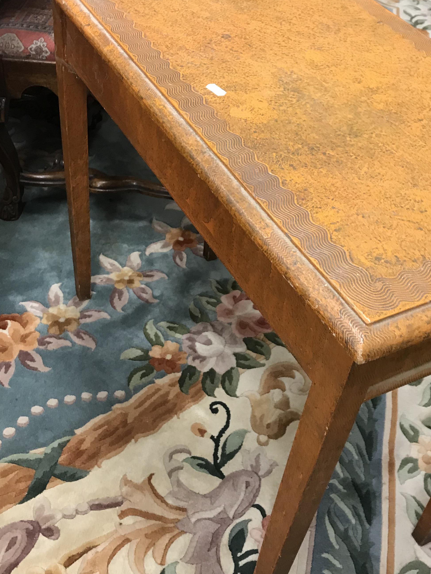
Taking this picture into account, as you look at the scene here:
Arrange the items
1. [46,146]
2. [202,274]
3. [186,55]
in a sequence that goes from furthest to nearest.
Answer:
[46,146] > [202,274] > [186,55]

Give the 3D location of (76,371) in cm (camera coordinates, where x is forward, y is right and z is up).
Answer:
(129, -30, -18)

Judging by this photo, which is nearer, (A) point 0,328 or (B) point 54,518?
(B) point 54,518

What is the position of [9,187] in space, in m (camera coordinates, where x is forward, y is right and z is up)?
(1.54, -0.53, 0.26)

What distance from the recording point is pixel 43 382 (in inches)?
49.6

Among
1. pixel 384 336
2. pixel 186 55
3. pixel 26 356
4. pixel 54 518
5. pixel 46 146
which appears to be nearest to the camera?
pixel 384 336

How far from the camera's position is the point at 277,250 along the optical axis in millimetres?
553

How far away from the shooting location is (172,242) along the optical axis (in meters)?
1.61

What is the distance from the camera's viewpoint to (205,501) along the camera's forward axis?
3.66 feet

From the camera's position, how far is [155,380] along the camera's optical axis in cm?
129

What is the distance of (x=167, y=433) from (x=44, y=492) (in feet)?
0.83

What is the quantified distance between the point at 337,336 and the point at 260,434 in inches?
30.0

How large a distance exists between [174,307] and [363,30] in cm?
77

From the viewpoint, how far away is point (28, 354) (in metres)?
1.30

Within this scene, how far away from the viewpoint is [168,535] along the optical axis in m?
1.06

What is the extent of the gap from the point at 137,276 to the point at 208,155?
900 millimetres

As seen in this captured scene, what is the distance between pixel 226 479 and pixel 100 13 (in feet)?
2.70

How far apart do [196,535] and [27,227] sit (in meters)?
0.91

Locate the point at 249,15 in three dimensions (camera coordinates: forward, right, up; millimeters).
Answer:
(869, 48, 390)

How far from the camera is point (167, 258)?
1.57 m

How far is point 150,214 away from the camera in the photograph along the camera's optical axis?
1.68 meters

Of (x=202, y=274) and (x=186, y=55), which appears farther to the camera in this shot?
(x=202, y=274)
